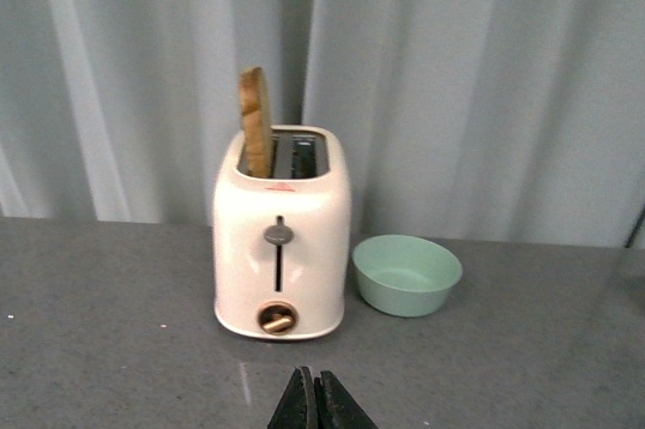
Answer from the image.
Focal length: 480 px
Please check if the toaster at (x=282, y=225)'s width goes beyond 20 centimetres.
No
